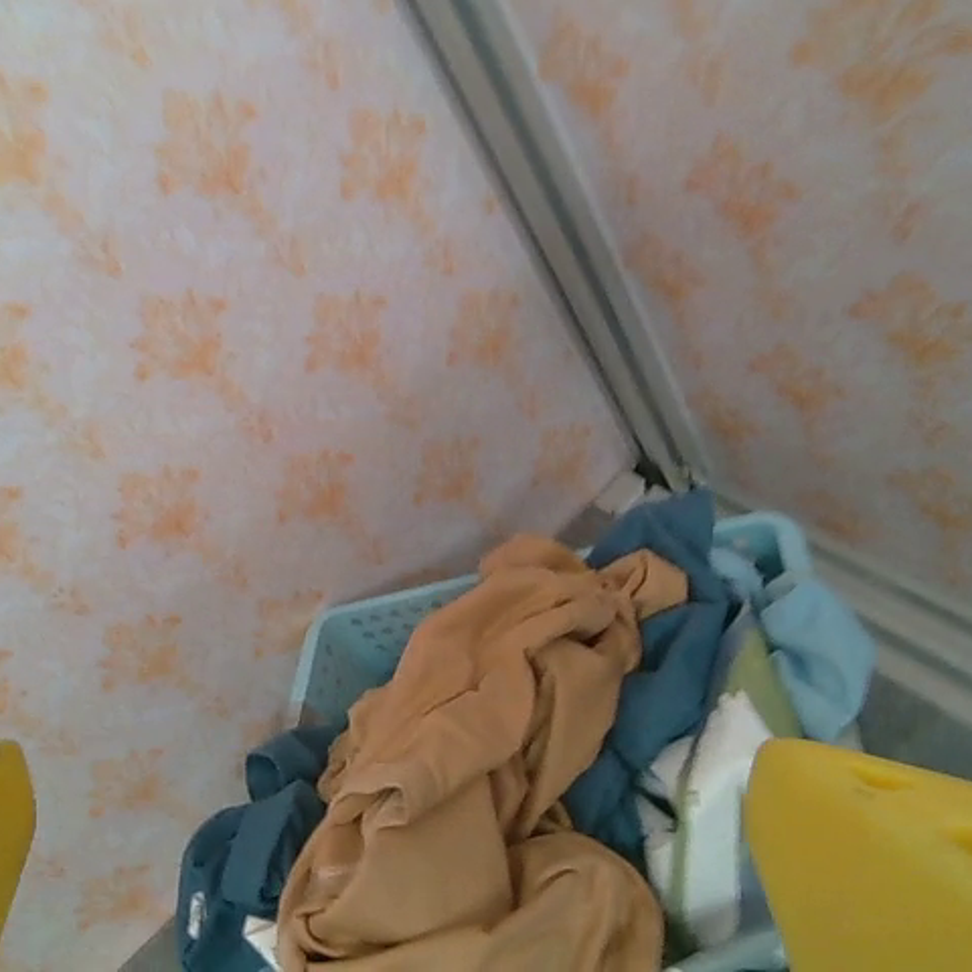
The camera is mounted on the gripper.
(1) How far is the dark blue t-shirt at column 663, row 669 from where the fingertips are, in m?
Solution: 0.293
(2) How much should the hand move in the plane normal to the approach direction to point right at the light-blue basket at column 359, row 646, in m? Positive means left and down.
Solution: +0.017, +0.248
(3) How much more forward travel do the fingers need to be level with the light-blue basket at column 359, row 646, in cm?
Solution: 34.3
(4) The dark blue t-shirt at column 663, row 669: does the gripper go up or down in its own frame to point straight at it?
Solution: down
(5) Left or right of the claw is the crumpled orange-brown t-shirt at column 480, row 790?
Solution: right
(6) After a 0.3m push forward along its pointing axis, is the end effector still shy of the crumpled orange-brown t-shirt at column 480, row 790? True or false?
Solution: False
